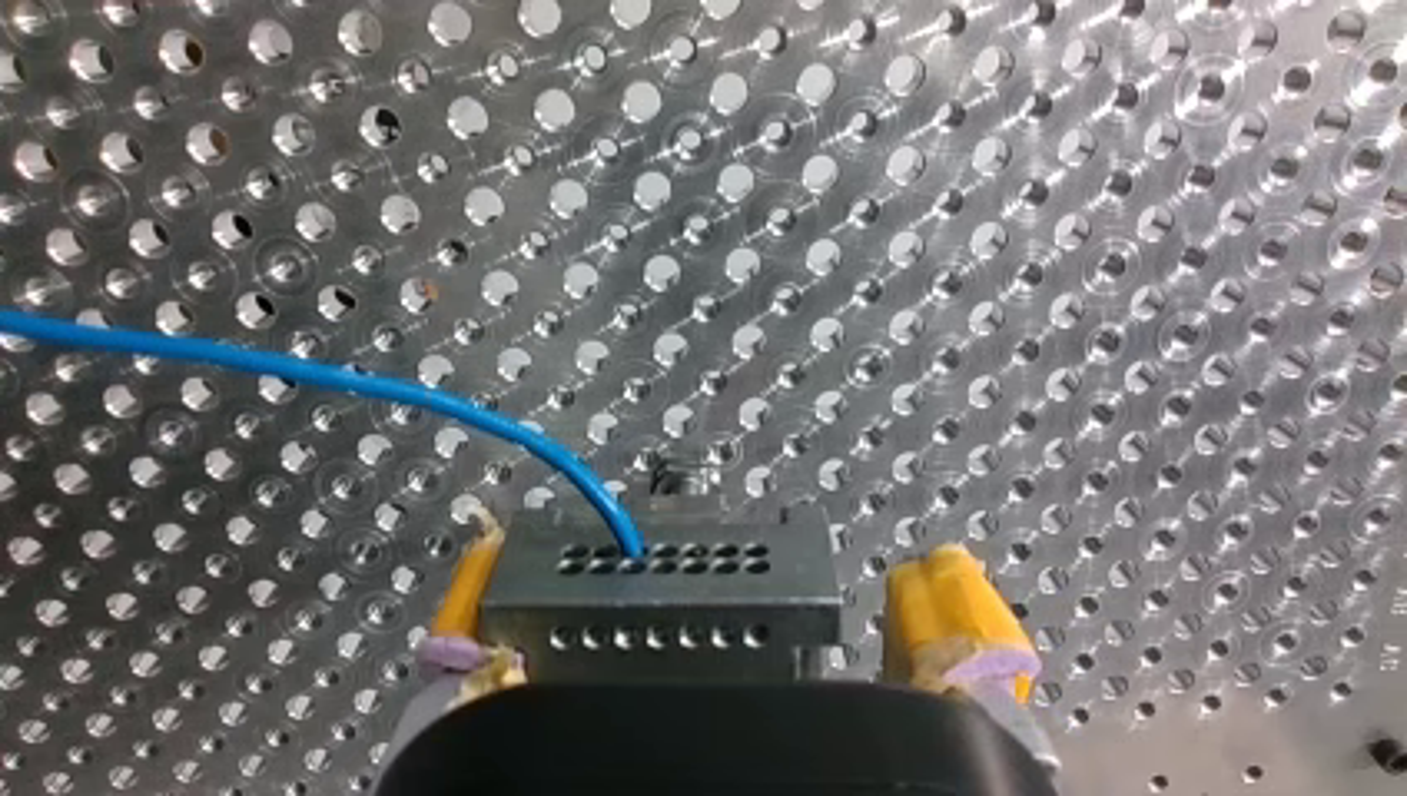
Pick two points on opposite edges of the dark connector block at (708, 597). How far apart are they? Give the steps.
True size ≈ 4.7 cm
Endpoints: (482, 597), (841, 597)
Apparent size = 841 - 482 = 359 px
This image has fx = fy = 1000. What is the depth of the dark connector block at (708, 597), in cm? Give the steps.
Distance = focal length · true size / apparent size = 1000 · 4.7 / 359 = 13.1 cm
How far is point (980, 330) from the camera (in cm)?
25.3
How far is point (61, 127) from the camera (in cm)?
22.8
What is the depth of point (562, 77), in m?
0.226
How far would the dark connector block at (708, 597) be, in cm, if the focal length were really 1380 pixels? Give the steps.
Distance = focal length · true size / apparent size = 1380 · 4.7 / 359 = 18.1 cm
